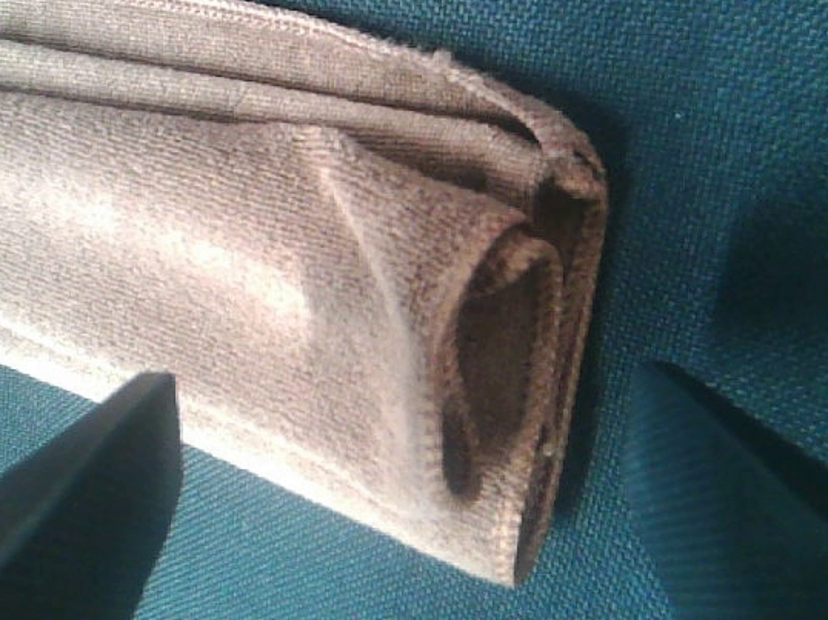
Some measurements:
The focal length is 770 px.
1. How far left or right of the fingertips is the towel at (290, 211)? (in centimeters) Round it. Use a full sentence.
The left-right offset of the towel at (290, 211) with respect to the end effector is 2 centimeters to the left.
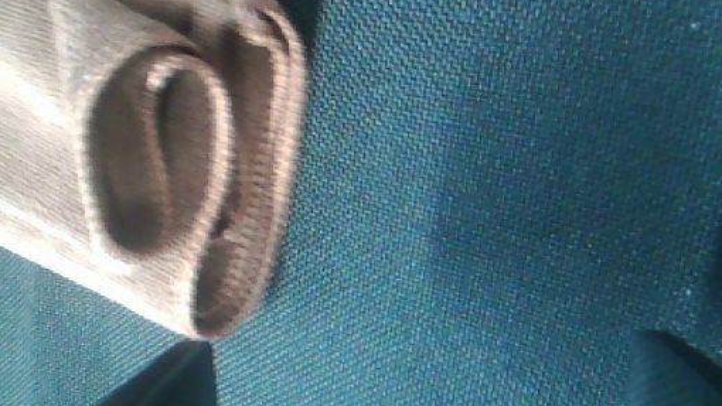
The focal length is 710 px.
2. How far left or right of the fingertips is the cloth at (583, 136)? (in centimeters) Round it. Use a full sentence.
The left-right offset of the cloth at (583, 136) with respect to the end effector is 3 centimeters to the right.
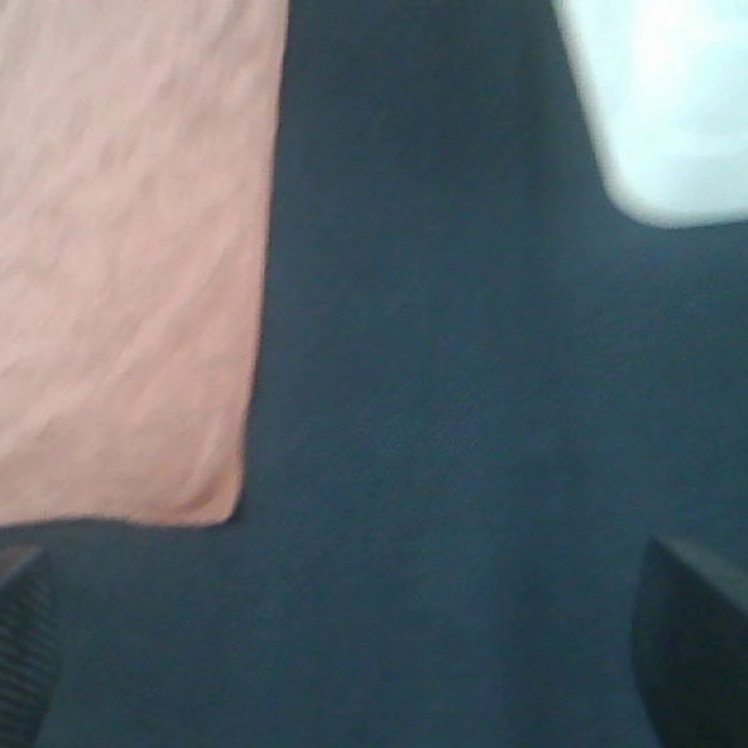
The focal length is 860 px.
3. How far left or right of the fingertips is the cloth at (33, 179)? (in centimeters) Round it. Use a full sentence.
The left-right offset of the cloth at (33, 179) with respect to the end effector is 16 centimeters to the left.
